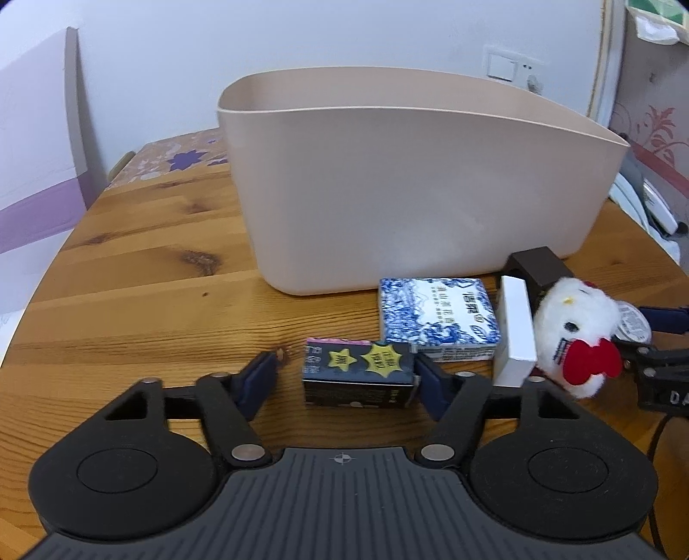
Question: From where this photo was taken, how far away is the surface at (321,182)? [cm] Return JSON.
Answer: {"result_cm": 13.8}

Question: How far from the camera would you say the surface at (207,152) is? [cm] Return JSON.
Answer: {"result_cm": 41.2}

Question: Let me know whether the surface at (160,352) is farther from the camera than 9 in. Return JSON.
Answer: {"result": false}

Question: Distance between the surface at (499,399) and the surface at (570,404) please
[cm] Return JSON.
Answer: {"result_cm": 2.3}

